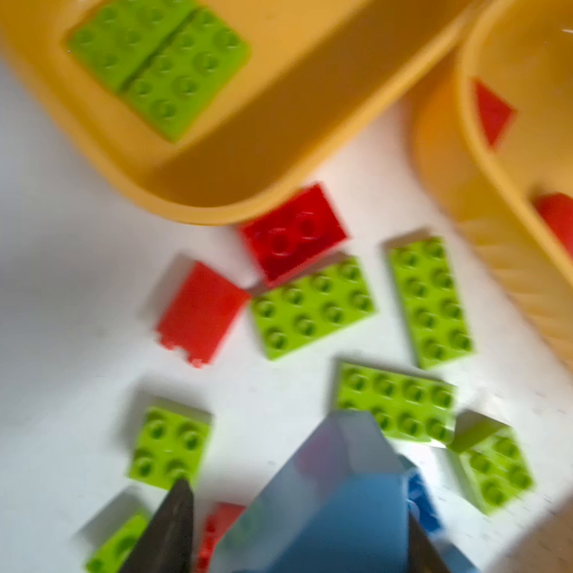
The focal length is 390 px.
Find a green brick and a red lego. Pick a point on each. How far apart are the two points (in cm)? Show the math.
Green brick: at (323, 303), depth ≈ 20.6 cm
Red lego: at (198, 317), depth ≈ 19.3 cm
Offset across the image ≈ 6.3 cm
Depth offset = 20.6 - 19.3 = 1.3 cm
Distance = √(offset across the image² + depth offset²) = √(6.3² + 1.3²) = 6.4 cm
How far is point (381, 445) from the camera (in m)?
0.077
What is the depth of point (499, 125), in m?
0.214
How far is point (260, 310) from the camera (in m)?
0.201
